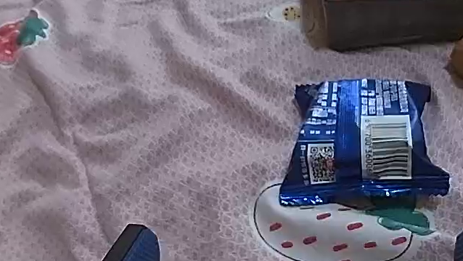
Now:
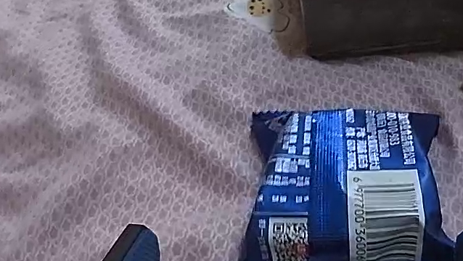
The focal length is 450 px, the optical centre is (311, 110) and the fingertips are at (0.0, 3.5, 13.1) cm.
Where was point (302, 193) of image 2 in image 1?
[331, 128]
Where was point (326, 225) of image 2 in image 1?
[346, 148]
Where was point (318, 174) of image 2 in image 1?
[342, 117]
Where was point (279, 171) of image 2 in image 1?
[315, 116]
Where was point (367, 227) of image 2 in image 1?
[373, 148]
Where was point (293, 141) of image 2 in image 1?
[325, 98]
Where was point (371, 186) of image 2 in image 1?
[376, 124]
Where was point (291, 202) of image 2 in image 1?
[323, 134]
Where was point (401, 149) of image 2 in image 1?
[399, 103]
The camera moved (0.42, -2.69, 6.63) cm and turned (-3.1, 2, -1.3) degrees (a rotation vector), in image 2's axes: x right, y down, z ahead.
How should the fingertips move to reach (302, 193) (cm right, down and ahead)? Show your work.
Same point in image 1: (331, 128)
Lens distortion: small
With the camera's turn undone = (331, 128) rotated by (3.1, -2, 1.3) degrees = (315, 104)
Parallax in y = 104 - 193 = -89 px
Pixels from centre = 104 - 110 = -6 px
Depth = (focal length × move down - pixels from centre × move ahead) / parallax = (450 × (-2.69) - (-6) × 6.63) / (-89) = (-1210.5 - (-39.78)) / (-89) = -1170.72 / (-89) = 13.2 cm
Right of the camera = (x - centre x) × depth / focal length = (302 - 311) × 13.2 / 450 = -0.3 cm
Down from the camera = (y - centre y) × depth / focal length = (193 - 110) × 13.2 / 450 = 2.4 cm
Offset = (right, down, depth) - fingertips = (-0.3, 2.4, 13.2) - (0.0, 3.5, 13.1) = (-0.3, -1.1, 0.1) cm
Would the fingertips close on that exact spot? yes
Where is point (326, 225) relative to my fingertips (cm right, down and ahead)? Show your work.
Same point in image 1: (346, 148)
Lens distortion: small
With the camera's turn undone = (346, 148) rotated by (3.1, -2, 1.3) degrees = (330, 124)
Parallax in y = 124 - 225 = -101 px
Pixels from centre = 124 - 110 = 14 px
Depth = (focal length × move down - pixels from centre × move ahead) / parallax = (450 × (-2.69) - 14 × 6.63) / (-101) = (-1210.5 - 92.82) / (-101) = -1303.32 / (-101) = 12.9 cm
Right of the camera = (x - centre x) × depth / focal length = (326 - 311) × 12.9 / 450 = 0.4 cm
Down from the camera = (y - centre y) × depth / focal length = (225 - 110) × 12.9 / 450 = 3.3 cm
Offset = (right, down, depth) - fingertips = (0.4, 3.3, 12.9) - (0.0, 3.5, 13.1) = (0.4, -0.2, -0.2) cm
Would the fingertips close on that exact spot? yes
